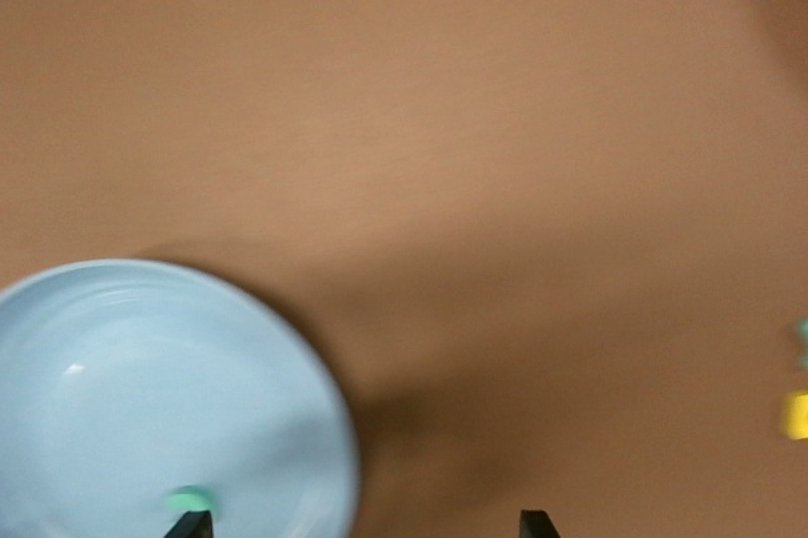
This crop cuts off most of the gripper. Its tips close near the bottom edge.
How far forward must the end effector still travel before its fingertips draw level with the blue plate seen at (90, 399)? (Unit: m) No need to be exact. Close to 0.09 meters.
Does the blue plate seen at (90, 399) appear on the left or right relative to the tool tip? From what I can see, left.
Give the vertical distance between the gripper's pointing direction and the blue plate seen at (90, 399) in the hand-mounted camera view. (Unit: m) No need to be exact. Shift 0.02 meters up to line up.
